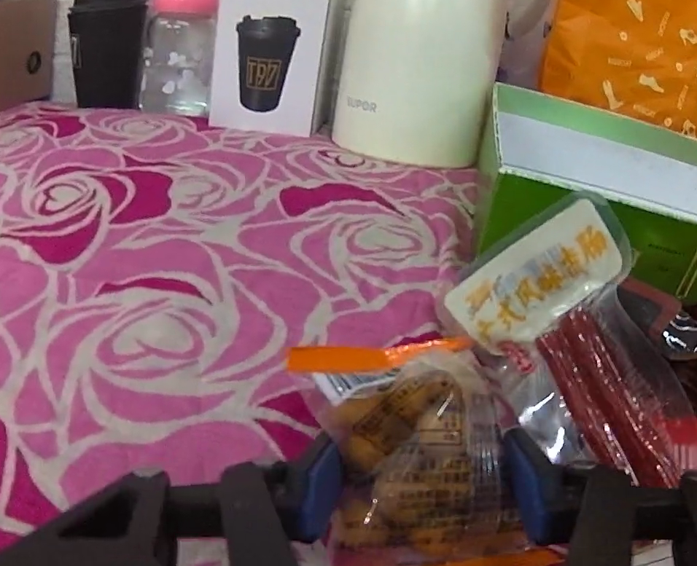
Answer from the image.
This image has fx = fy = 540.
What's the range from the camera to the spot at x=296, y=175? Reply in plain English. Estimated at 35.1 centimetres.
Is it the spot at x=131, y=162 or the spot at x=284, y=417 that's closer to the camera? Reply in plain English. It looks like the spot at x=284, y=417 is nearer.
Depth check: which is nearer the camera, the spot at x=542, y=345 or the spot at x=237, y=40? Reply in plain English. The spot at x=542, y=345 is nearer.
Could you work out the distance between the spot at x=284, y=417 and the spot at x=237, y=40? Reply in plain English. Roughly 34.7 centimetres.
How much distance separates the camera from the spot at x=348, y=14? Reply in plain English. The depth is 42.2 centimetres.
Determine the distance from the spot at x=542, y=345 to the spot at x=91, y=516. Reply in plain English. My estimate is 12.7 centimetres.
